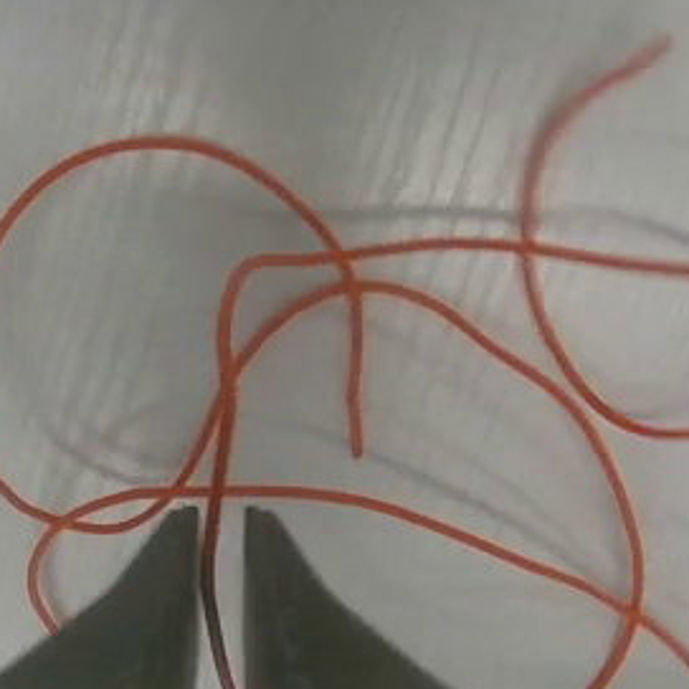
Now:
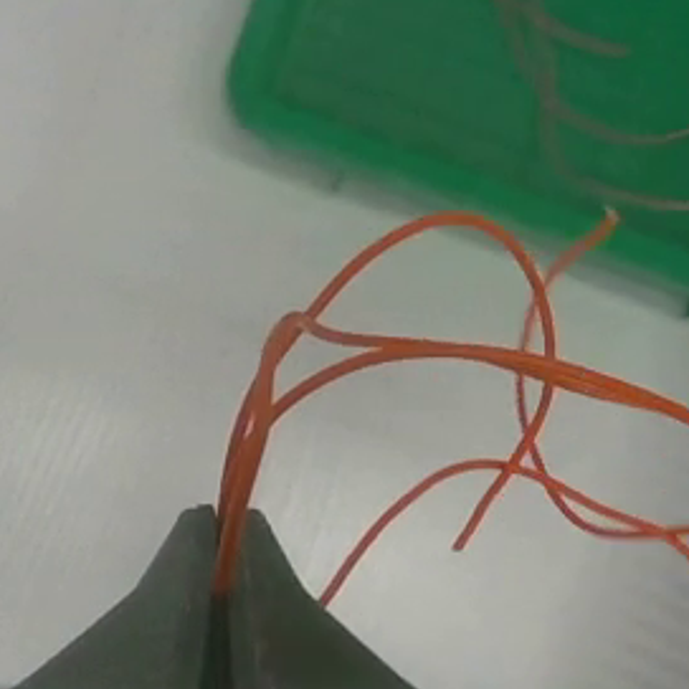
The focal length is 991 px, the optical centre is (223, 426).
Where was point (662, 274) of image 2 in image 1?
out of view
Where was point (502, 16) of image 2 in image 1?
out of view
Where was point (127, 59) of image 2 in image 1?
out of view
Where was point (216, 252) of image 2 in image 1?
out of view
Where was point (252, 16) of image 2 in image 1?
out of view
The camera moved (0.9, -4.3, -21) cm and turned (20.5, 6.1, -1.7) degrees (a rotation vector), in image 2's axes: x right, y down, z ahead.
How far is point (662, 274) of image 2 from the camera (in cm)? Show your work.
Match in image 1: out of view, so can't triangulate
Estimated depth ≈ 34.3 cm
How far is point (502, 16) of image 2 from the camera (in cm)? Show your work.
Match in image 1: out of view, so can't triangulate
Estimated depth ≈ 40.0 cm
